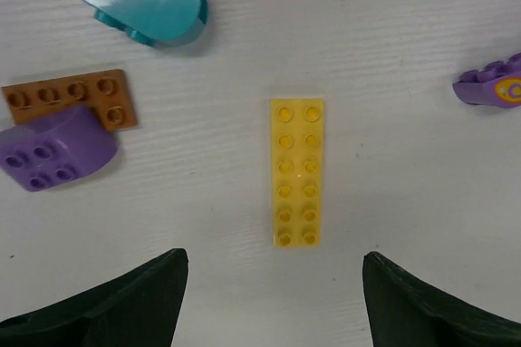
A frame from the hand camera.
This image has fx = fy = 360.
Reading the photo right to left like a line of Arabic text, do you come to the orange-brown lego at 102,90 after or before the photo's centre? After
A scan reads the image's pixels row by row starting from the top. Which does it reach first, the orange-brown lego at 102,90 or the purple brick at 56,149? The orange-brown lego
To slide the purple brick at 56,149 to the horizontal centre of the photo, which way should it move, right or left? Right
Would turning the camera to the right make the purple brick at 56,149 drift toward the edge of the frame? Yes
